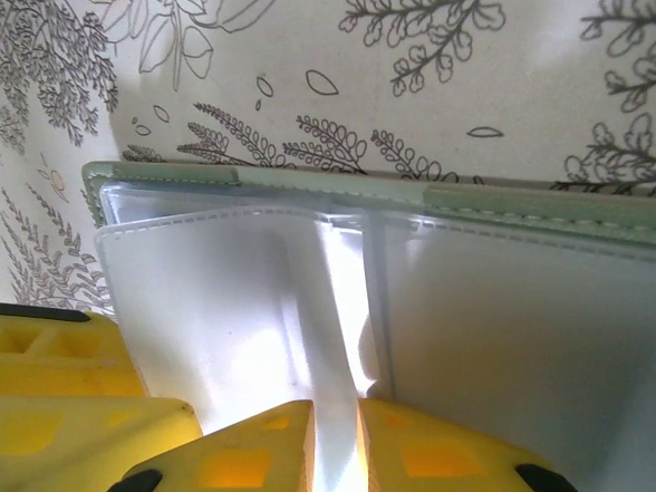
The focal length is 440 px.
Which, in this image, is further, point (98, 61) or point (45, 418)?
point (98, 61)

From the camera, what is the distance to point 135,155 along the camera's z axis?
0.383 ft

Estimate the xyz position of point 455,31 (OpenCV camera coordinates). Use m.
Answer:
(0.018, -0.029, 0.060)

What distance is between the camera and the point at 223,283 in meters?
0.100

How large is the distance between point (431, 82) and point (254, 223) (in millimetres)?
44

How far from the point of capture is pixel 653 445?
6.2cm

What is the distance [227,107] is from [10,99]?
0.107 metres

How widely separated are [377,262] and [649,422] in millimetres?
46

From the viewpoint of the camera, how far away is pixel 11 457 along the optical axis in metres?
0.067

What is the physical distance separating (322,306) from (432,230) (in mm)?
30

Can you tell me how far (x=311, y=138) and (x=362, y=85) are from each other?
0.014 metres

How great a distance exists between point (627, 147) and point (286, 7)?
56mm

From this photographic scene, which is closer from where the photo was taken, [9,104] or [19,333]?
[19,333]

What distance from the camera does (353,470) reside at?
104mm

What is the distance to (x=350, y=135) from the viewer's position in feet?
0.248

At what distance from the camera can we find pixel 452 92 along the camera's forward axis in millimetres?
63

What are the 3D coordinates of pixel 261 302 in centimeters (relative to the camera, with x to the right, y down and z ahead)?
(-1.5, 1.3, 9.7)

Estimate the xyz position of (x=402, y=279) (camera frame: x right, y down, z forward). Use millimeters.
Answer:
(13, 6, 76)

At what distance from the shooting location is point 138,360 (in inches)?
4.29

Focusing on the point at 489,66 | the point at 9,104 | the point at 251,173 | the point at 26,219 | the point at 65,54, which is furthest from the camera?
the point at 26,219

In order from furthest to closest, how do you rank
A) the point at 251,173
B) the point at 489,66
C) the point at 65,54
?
the point at 65,54 > the point at 251,173 > the point at 489,66

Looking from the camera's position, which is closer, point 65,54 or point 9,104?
point 65,54

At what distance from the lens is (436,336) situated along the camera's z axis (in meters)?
0.076
